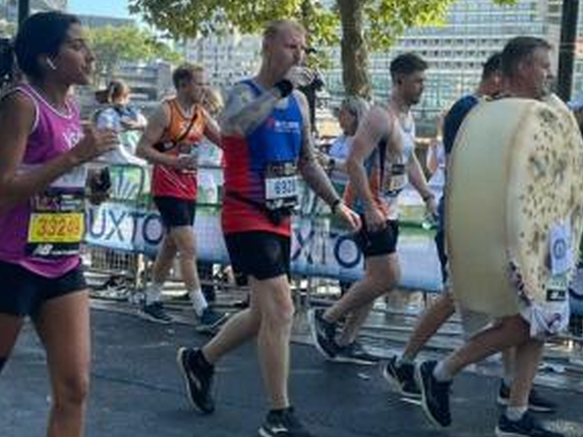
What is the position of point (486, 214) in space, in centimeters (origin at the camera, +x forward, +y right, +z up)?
(602, 92, 2)

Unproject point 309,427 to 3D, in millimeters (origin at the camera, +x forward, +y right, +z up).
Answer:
(6753, 97, -1096)

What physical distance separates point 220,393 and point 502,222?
2.28 metres

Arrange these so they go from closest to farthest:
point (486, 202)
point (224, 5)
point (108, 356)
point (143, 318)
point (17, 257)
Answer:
1. point (17, 257)
2. point (486, 202)
3. point (108, 356)
4. point (143, 318)
5. point (224, 5)

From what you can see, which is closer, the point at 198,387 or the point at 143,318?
the point at 198,387

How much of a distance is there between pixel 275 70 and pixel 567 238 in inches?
65.8

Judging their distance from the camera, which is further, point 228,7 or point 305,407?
point 228,7

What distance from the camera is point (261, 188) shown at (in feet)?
21.1

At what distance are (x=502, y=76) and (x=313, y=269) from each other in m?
3.43

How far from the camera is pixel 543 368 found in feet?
28.2

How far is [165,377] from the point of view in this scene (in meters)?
7.96

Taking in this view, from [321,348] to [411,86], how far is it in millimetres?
1930

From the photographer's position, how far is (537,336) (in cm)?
630

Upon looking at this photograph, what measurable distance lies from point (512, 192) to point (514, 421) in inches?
50.8

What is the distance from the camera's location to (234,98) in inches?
250

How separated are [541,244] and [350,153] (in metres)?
1.86

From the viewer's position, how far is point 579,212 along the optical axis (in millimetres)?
6405

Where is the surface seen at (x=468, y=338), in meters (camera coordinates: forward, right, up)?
(6.76, 0.93, -0.63)

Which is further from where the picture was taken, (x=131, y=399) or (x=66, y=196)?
(x=131, y=399)

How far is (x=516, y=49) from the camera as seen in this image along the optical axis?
6.35 m

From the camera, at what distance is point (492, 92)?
771 cm

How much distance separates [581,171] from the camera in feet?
20.9

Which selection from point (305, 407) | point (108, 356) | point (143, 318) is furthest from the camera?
point (143, 318)
